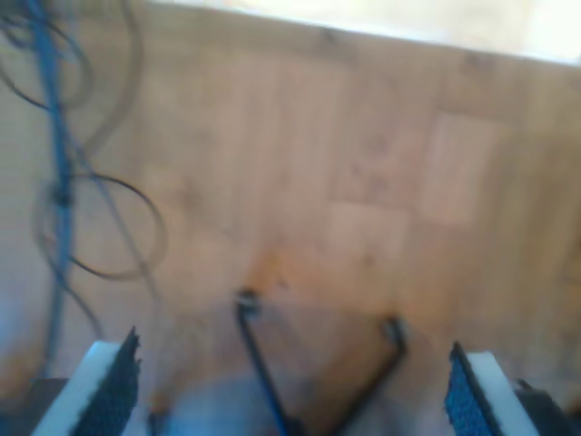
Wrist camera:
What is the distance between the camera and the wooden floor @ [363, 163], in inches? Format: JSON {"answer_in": 16.7}
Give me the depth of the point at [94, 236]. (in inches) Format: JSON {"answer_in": 16.8}
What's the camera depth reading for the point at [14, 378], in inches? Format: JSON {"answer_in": 18.1}
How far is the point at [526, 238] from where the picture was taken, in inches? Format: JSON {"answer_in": 18.1}
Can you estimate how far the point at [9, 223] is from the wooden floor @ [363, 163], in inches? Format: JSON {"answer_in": 10.6}
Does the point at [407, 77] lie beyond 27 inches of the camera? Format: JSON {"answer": false}
